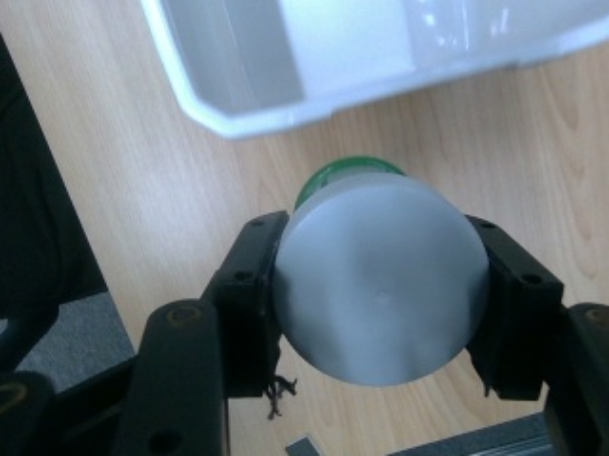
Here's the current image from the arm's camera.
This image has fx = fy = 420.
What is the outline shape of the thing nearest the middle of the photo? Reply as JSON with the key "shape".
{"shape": "round"}
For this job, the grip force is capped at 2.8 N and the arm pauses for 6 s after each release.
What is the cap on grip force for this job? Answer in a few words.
2.8 N
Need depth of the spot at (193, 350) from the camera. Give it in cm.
6.3 centimetres
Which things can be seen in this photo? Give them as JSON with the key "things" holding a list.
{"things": ["black gripper jaws", "grey round-faced object", "green item partly hidden behind it", "pale plastic bin", "wood-grain table"]}
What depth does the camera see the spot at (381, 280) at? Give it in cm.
7.8 centimetres
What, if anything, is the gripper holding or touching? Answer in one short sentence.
The gripper is holding an object with a smooth grey circular face.
